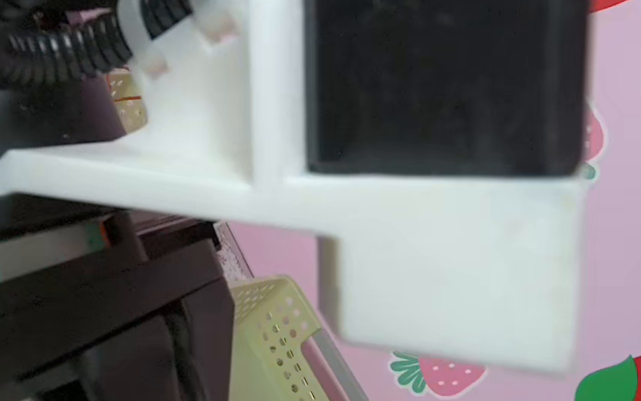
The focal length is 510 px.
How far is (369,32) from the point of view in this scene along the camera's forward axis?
59 millimetres

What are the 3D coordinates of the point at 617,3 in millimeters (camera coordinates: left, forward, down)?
(-266, 547, -172)

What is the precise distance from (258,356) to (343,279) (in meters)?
0.532

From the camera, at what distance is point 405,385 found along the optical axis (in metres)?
0.601

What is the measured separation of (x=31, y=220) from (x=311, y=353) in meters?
0.495

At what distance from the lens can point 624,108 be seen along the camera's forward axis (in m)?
0.538

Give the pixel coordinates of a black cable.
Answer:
[190,374]

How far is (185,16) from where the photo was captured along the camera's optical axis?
0.074 meters

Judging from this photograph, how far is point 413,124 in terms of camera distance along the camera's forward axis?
0.059 metres

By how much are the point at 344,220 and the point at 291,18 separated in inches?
0.93

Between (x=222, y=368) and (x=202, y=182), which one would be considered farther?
(x=222, y=368)

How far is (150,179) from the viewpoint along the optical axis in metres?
0.070

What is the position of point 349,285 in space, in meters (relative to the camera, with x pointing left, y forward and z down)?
(-0.003, 0.064, 0.010)

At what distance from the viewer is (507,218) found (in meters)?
0.058

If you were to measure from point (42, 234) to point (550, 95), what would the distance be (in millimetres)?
74

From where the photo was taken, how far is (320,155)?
0.063 meters

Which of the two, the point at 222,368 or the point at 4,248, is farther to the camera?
the point at 222,368

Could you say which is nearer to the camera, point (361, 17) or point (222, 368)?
point (361, 17)
